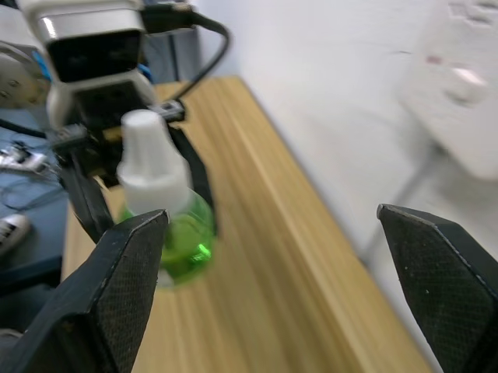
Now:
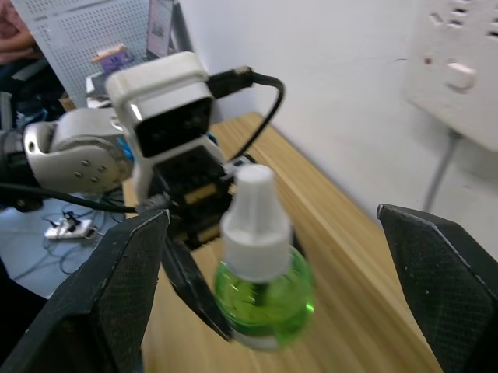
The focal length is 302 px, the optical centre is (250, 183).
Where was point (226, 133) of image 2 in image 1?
[201, 91]
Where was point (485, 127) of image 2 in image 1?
[474, 150]
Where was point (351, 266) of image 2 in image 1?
[299, 260]
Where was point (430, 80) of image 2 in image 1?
[430, 83]
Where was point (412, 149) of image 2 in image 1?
[389, 153]
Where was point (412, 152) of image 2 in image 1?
[388, 156]
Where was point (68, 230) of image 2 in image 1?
[16, 161]
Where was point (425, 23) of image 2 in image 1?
[442, 14]
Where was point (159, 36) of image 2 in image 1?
out of view
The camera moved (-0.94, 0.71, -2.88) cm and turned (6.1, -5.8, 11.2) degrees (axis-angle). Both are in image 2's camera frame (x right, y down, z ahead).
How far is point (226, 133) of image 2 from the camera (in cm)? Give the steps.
In image 1: (201, 91)
Lens distortion: small
Without the rotation = (201, 91) rotated by (-6.1, 5.8, -11.2) degrees = (219, 134)
Shift in x = 219 - 226 = -7 px, too small to triangulate
Estimated depth ≈ 60.2 cm
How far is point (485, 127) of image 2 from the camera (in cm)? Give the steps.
In image 1: (474, 150)
Lens distortion: small
Without the rotation = (474, 150) rotated by (-6.1, 5.8, -11.2) degrees = (513, 132)
Shift in x = 513 - 485 = 28 px
Pixels from centre = 513 - 250 = 263 px
Depth = (focal length · move right - pixels from centre · move ahead) / shift = (302 · (-0.94) - 263 · (-2.88)) / 28 = (-283.88 - (-757.44)) / 28 = 473.56 / 28 = 16.9 cm
